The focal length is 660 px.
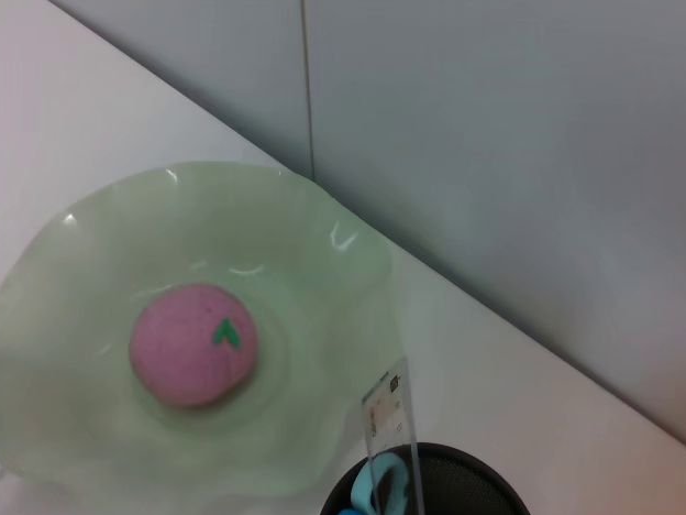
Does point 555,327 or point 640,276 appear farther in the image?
point 555,327

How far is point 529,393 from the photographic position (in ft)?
1.263

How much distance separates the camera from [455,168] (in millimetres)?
374

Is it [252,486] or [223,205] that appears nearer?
[252,486]

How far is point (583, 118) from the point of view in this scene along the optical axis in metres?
0.295

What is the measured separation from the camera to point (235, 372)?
353 mm

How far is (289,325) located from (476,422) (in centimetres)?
12.2

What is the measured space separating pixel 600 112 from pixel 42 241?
29.7cm

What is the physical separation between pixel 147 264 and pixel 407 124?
17.8 cm

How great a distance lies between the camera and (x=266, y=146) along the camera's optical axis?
1.683ft

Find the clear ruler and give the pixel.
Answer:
[390,433]

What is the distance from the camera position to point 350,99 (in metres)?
0.406

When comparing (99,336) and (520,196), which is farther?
(99,336)

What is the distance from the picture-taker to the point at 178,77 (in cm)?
53.8

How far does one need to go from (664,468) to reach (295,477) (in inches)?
7.82

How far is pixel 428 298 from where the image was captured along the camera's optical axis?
0.421 m

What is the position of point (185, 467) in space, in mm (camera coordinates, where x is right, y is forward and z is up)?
(-83, 356, -111)

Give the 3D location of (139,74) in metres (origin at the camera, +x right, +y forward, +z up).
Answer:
(-0.165, 0.546, 0.149)
